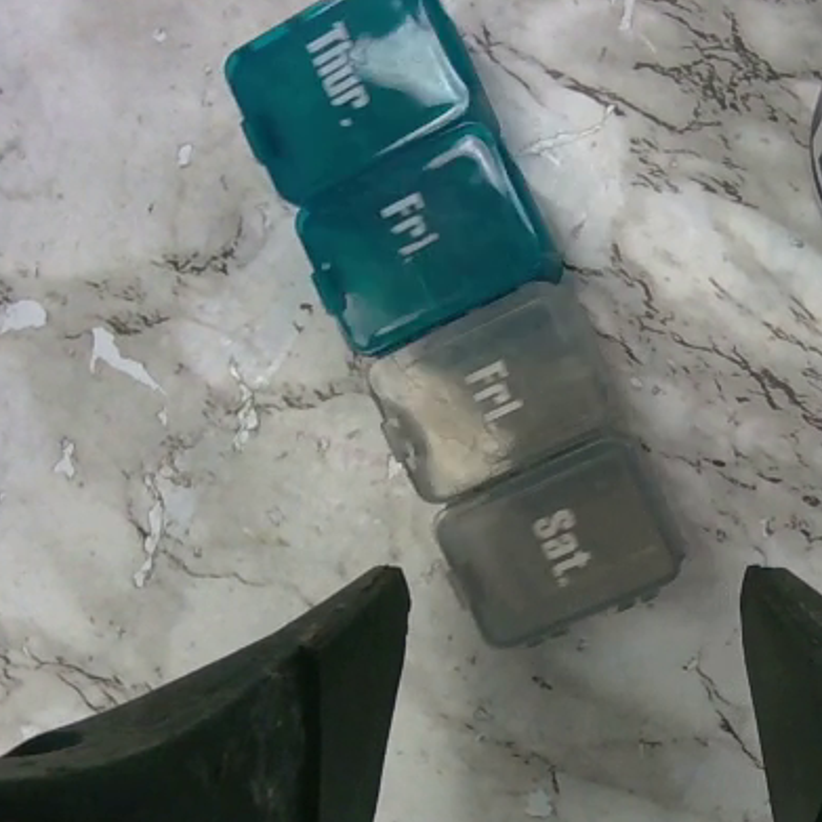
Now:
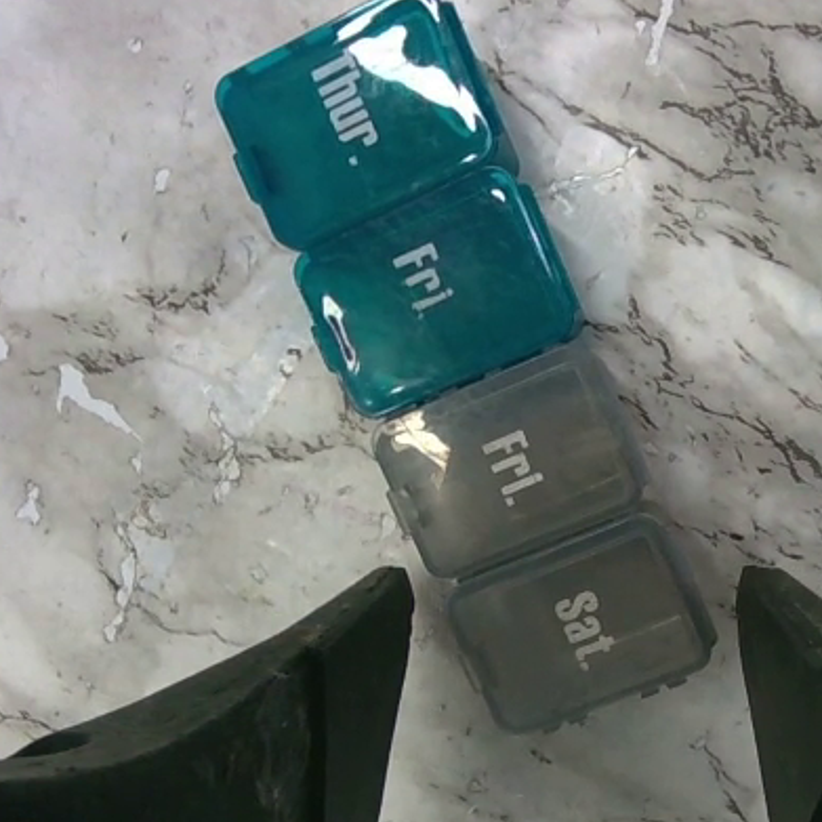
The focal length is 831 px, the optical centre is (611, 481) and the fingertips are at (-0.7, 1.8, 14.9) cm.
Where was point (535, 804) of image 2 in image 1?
[537, 730]
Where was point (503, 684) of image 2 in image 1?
[489, 600]
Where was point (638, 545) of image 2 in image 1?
[610, 464]
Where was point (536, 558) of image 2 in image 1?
[518, 480]
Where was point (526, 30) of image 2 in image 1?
[510, 5]
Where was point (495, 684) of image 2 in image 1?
[482, 600]
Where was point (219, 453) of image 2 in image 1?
[238, 404]
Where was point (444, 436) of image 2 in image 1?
[430, 369]
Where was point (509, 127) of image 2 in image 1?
[489, 88]
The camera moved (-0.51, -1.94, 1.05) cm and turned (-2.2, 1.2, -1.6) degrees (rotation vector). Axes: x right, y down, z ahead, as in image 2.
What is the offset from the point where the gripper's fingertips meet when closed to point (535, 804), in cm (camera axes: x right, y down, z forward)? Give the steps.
Match in image 1: (537, 730)
Lens distortion: small
With the camera's turn undone = (537, 730) rotated by (2.2, -1.2, 1.6) degrees = (514, 694)
Disparity in y = 694 - 804 = -110 px
Pixels from centre = 694 - 481 = 213 px
Depth = (focal length × move down - pixels from centre × move ahead) / disparity = (831 × (-1.94) - 213 × 1.05) / (-110) = (-1612.14 - 223.65) / (-110) = -1835.79 / (-110) = 16.7 cm
Right of the camera = (x - centre x) × depth / focal length = (535 - 611) × 16.7 / 831 = -1.5 cm
Down from the camera = (y - centre y) × depth / focal length = (804 - 481) × 16.7 / 831 = 6.5 cm
Offset = (right, down, depth) - fingertips = (-1.5, 6.5, 16.7) - (-0.7, 1.8, 14.9) = (-0.8, 4.7, 1.8) cm
Is that point where the fingertips would close? no
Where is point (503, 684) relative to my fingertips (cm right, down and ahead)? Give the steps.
Match in image 1: (489, 600)
Lens distortion: small
With the camera's turn undone = (489, 600) rotated by (2.2, -1.2, 1.6) degrees = (469, 564)
Disparity in y = 564 - 684 = -120 px
Pixels from centre = 564 - 481 = 83 px
Depth = (focal length × move down - pixels from centre × move ahead) / disparity = (831 × (-1.94) - 83 × 1.05) / (-120) = (-1612.14 - 87.15) / (-120) = -1699.29 / (-120) = 14.2 cm
Right of the camera = (x - centre x) × depth / focal length = (503 - 611) × 14.2 / 831 = -1.8 cm
Down from the camera = (y - centre y) × depth / focal length = (684 - 481) × 14.2 / 831 = 3.5 cm
Offset = (right, down, depth) - fingertips = (-1.8, 3.5, 14.2) - (-0.7, 1.8, 14.9) = (-1.1, 1.7, -0.7) cm
Is that point where the fingertips would close? yes
